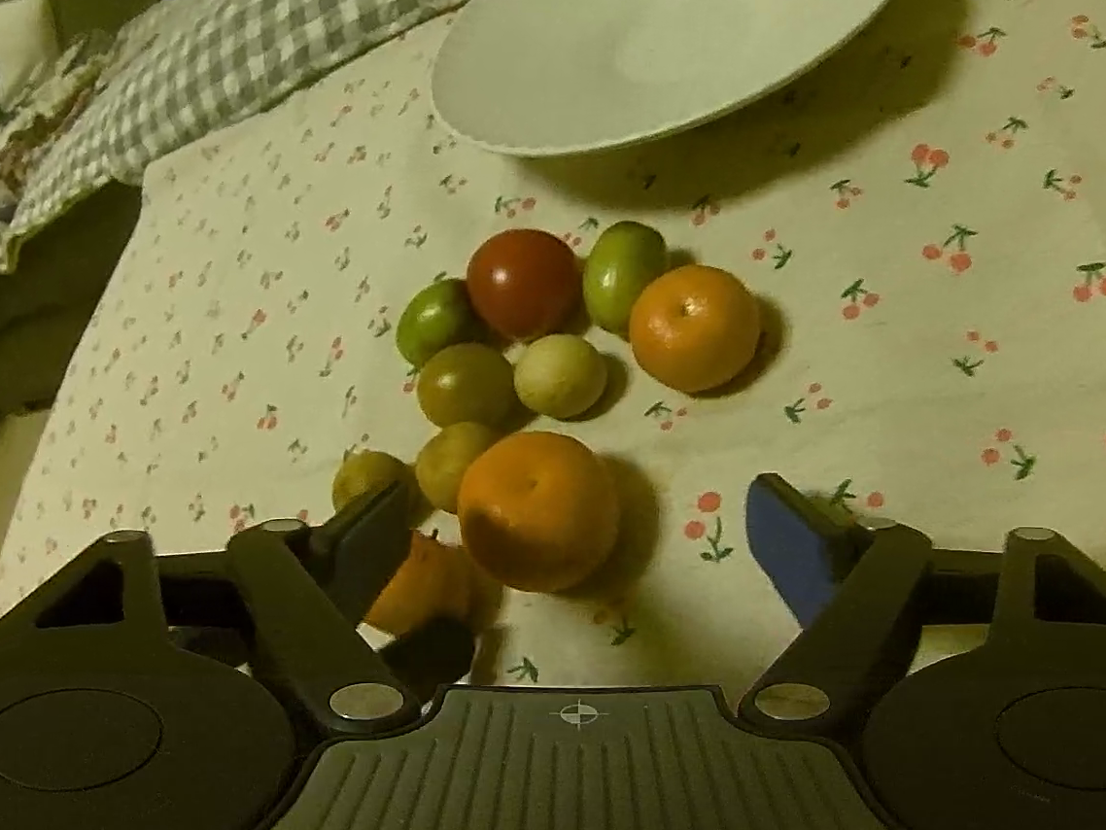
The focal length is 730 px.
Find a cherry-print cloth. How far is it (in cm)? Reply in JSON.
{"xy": [1047, 237], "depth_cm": 17.0}
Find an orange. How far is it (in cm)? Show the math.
Location: (539, 509)
Endpoints: (487, 450), (589, 574)
Span in pixels = √((589 − 487)² + (574 − 450)²) = 161 px
Real span ≈ 4.0 cm
Distance from the camera = focal length × real span / span in pixels = 730 × 4.0 / 161 = 18.1 cm
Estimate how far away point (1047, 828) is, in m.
0.04
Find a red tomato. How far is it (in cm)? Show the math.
Location: (523, 277)
Endpoints: (471, 301), (577, 264)
Span in pixels = √((577 − 471)² + (301 − 264)²) = 112 px
Real span ≈ 3.6 cm
Distance from the camera = focal length × real span / span in pixels = 730 × 3.6 / 112 = 23.5 cm
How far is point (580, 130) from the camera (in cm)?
24.9
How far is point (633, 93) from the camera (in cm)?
27.7
